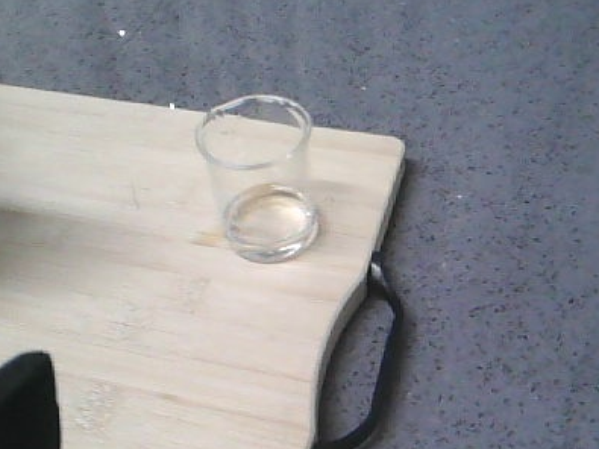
(1) Tell me the distance from the viewpoint to pixel column 566, row 431.
a: 0.577 meters
b: 0.070 meters
c: 0.142 meters
d: 0.286 meters
Solution: d
(2) Tell me the distance from the viewpoint to pixel column 511, row 155.
a: 0.814 meters
b: 0.404 meters
Solution: b
(3) Tell me the distance from the viewpoint to pixel column 222, row 58.
a: 0.990 meters
b: 0.498 meters
Solution: b
(4) Tell me the distance from the viewpoint to pixel column 376, row 270.
a: 0.183 meters
b: 0.335 meters
Solution: b
(5) Tell me the distance from the viewpoint to pixel column 197, row 14.
a: 0.542 meters
b: 1.055 meters
Solution: a
(6) Tell me the distance from the viewpoint to pixel column 6, row 301.
a: 0.693 meters
b: 0.337 meters
Solution: b
(7) Please compute the straight-line distance between pixel column 376, row 270 and pixel column 222, row 58.
a: 0.027 meters
b: 0.112 meters
c: 0.055 meters
d: 0.228 meters
Solution: d
